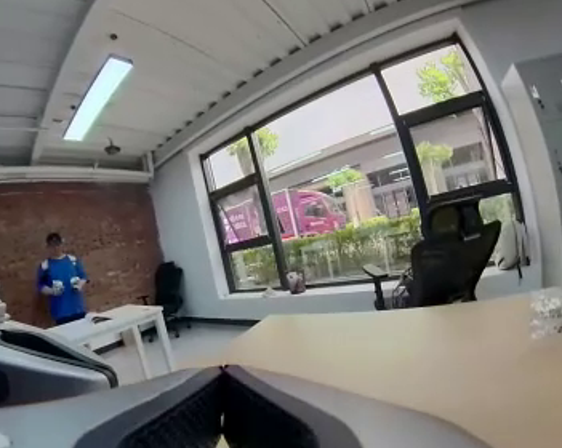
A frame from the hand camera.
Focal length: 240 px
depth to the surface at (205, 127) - 2.9 m
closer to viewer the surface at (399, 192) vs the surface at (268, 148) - the surface at (399, 192)
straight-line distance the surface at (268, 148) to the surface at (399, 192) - 1.6 m
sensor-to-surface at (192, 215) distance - 3.3 m
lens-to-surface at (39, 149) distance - 1.8 m
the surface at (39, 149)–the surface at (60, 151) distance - 0.5 m
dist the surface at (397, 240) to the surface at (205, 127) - 2.6 m
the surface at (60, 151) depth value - 2.3 m
